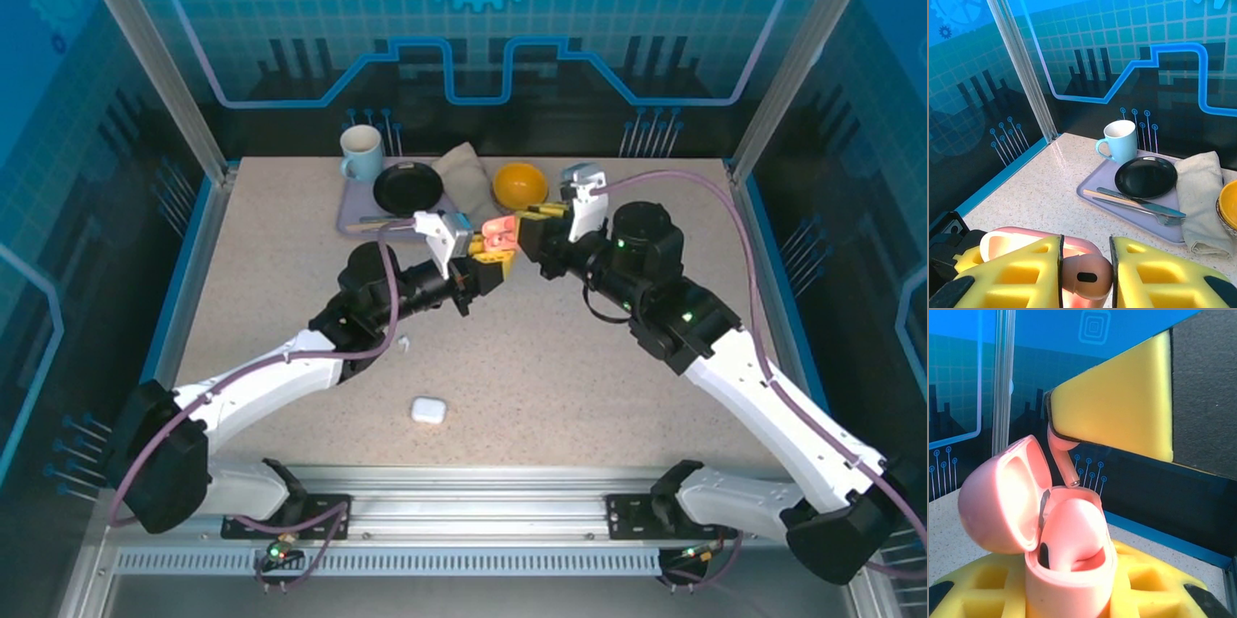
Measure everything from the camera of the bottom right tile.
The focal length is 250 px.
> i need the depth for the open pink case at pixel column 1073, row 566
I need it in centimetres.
Roughly 5.4 centimetres from the viewpoint.
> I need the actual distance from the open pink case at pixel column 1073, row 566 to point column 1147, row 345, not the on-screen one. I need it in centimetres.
About 5.7 centimetres.
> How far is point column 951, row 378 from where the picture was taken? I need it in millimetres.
It's 592 millimetres away.
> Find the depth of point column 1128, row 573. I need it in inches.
Somewhere near 2.5 inches.
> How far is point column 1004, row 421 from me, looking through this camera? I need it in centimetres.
Roughly 77.4 centimetres from the viewpoint.
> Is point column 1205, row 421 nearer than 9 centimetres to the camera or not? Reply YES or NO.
YES.
